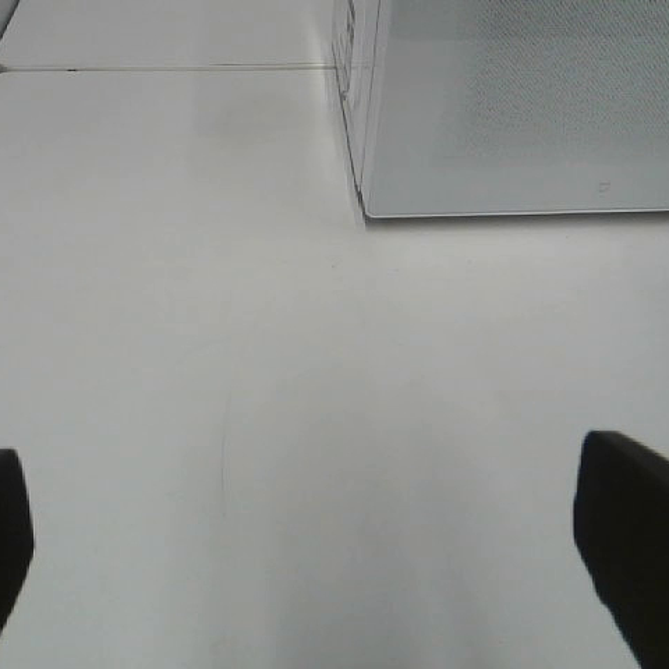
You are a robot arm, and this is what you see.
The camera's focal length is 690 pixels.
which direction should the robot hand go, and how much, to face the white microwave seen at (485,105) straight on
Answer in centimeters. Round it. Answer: right 13, then up 3
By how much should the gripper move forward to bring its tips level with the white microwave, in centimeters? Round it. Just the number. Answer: 36
